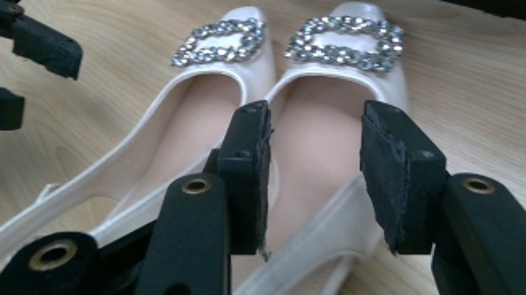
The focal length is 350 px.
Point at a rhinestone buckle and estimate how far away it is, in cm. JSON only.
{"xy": [378, 60], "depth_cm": 17.2}
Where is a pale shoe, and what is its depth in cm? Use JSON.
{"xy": [328, 113], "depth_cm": 20.0}
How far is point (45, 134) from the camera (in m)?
0.289
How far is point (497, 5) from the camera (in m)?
0.199
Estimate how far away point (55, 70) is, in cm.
21.5
